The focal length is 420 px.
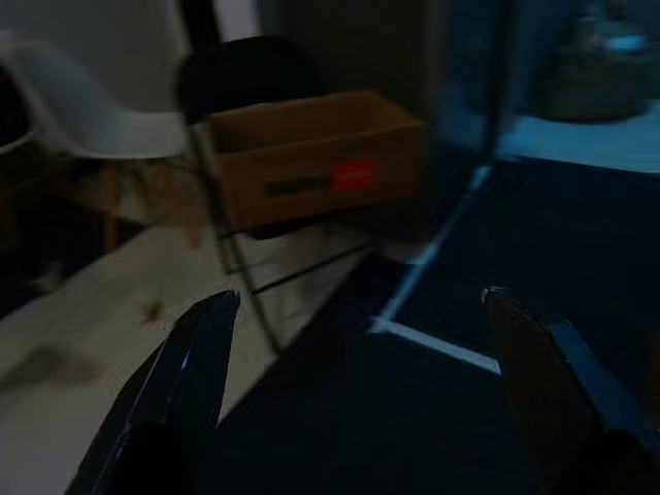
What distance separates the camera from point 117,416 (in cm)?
6.9

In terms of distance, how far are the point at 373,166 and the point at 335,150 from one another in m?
0.093

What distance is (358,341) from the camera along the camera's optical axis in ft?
3.497

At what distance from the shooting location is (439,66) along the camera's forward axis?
104.3 centimetres

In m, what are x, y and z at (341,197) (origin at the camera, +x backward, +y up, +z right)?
(-0.913, 0.097, 0.026)

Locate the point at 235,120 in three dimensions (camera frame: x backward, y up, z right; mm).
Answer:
(-1018, 295, -228)

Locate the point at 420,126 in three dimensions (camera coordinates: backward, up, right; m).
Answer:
(-0.879, 0.242, 0.189)

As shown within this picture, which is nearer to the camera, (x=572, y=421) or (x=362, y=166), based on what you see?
(x=572, y=421)

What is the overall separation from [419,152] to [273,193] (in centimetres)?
32.5

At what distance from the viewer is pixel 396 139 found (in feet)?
2.883

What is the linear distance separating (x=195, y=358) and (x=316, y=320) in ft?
3.559

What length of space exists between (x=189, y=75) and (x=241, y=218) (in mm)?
399

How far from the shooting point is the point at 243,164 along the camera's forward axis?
0.841m

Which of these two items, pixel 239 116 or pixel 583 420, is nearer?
pixel 583 420

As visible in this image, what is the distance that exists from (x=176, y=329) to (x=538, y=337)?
0.245 ft

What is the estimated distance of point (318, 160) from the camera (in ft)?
2.825

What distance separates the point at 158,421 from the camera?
2.65 inches

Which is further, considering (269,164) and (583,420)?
(269,164)

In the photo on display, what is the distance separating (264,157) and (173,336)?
2.569 ft

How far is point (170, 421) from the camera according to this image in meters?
0.069

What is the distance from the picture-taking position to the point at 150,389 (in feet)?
0.235
